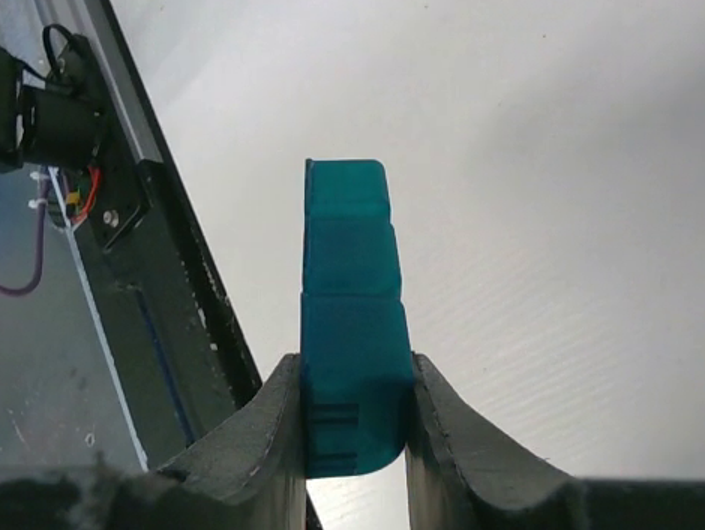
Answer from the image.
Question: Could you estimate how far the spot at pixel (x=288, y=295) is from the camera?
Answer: 394 mm

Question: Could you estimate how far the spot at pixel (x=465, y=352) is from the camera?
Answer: 316 mm

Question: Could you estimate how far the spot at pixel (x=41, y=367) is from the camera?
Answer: 578 mm

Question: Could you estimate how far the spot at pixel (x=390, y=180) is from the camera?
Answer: 351 mm

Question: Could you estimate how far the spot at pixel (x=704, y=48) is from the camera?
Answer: 257 mm

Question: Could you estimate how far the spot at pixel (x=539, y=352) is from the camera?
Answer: 292 mm

